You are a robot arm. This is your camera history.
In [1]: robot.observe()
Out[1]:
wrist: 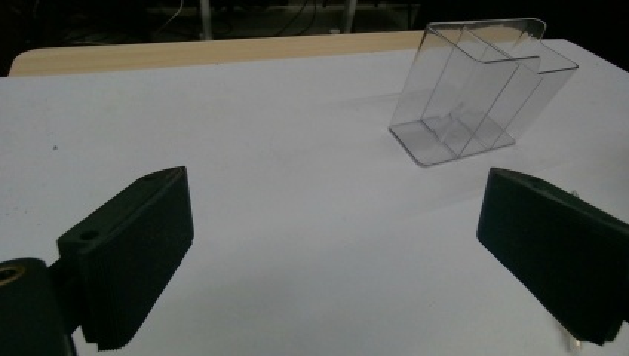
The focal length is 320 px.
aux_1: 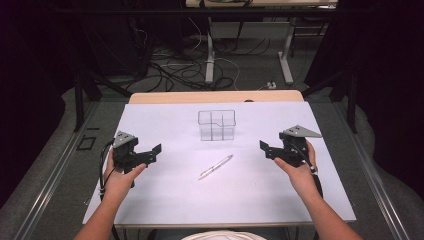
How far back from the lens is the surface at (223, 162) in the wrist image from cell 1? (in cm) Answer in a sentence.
Judging by eye, the surface at (223, 162) in the wrist image from cell 1 is 25.8 centimetres from the camera.
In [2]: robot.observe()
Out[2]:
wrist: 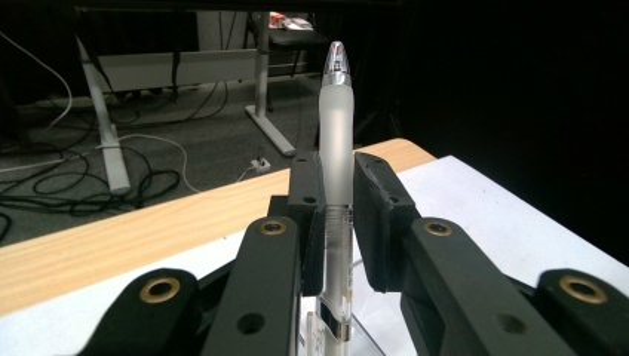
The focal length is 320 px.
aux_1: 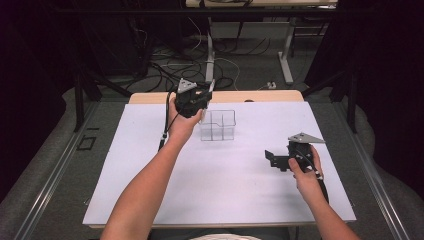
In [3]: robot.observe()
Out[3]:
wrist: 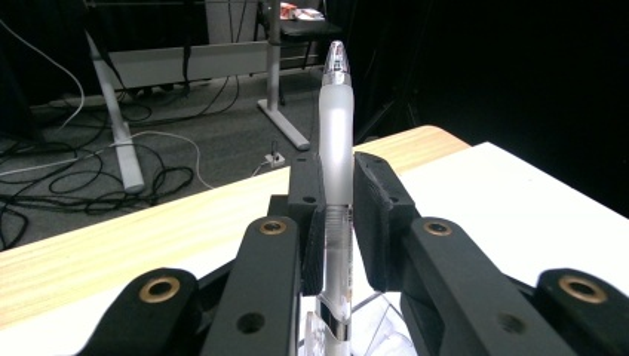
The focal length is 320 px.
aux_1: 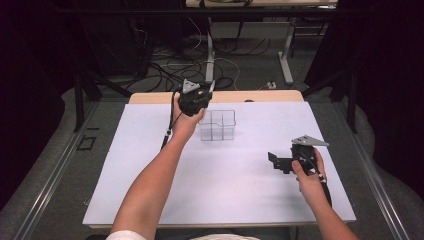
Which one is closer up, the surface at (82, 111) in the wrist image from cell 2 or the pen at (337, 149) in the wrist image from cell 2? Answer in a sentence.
Looking at the surface at (82, 111) in the wrist image from cell 2 and the pen at (337, 149) in the wrist image from cell 2, the camera sits closer to the pen at (337, 149) in the wrist image from cell 2.
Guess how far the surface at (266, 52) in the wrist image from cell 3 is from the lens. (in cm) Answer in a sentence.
The camera is separated from the surface at (266, 52) in the wrist image from cell 3 by 156.6 centimetres.
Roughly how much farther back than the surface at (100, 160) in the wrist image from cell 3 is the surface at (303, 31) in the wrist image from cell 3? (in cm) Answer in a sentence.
The depth offset of the surface at (303, 31) in the wrist image from cell 3 relative to the surface at (100, 160) in the wrist image from cell 3 is 35.8 centimetres.
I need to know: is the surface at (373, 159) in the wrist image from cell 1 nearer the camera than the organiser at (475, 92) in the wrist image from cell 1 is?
No
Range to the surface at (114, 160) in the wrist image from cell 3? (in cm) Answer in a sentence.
Relative to the camera, the surface at (114, 160) in the wrist image from cell 3 sits at a depth of 133.1 centimetres.
